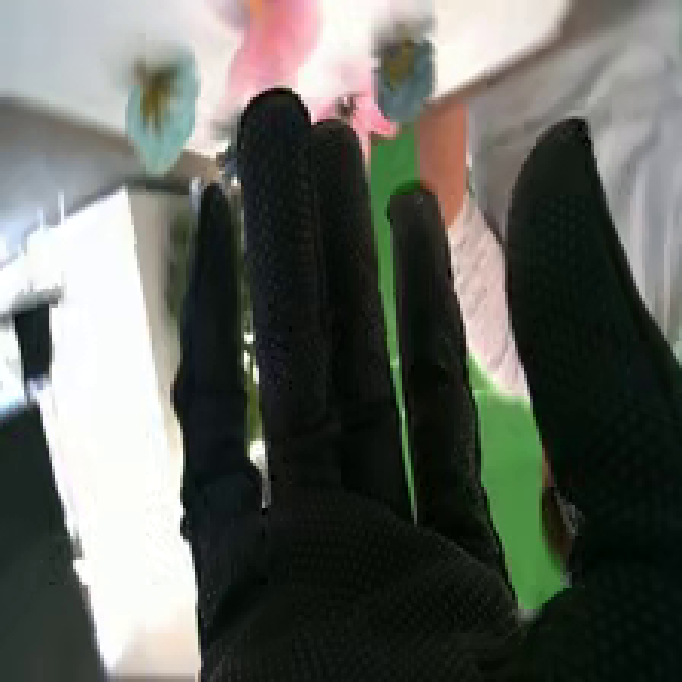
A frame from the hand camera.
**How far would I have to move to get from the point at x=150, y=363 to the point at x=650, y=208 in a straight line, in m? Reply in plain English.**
The distance of the point at x=150, y=363 from the point at x=650, y=208 is about 2.54 m.

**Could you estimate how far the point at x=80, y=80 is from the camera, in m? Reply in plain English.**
The distance between the lens and the point at x=80, y=80 is 0.18 m.

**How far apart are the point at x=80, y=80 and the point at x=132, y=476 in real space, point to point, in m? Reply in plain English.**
The point at x=132, y=476 lies at a distance from the point at x=80, y=80 of about 2.71 m.

